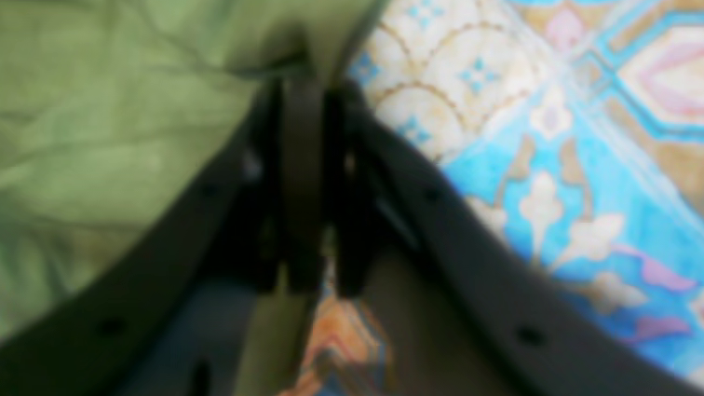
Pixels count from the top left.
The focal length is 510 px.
**Question:** Tell me if the spot at x=426, y=15 is nearer to the camera than 38 cm. (yes/no)
**Answer:** Yes.

**Question:** How far off is the t-shirt at x=0, y=23 from the spot at x=466, y=10? In centimetres, please.
**Answer:** 17.0

**Question:** Judge whether the t-shirt at x=0, y=23 lies more than 9.3 cm away from the camera. (yes/no)
**Answer:** Yes.

**Question:** Give me the depth of the spot at x=23, y=237. In centimetres, please.
**Answer:** 18.4

**Question:** Distance of the spot at x=74, y=250 from camera < 7 cm? (yes/no)
**Answer:** No.

**Question:** How far is the spot at x=1, y=177 from where the picture was taken? In centimetres, please.
**Answer:** 18.2

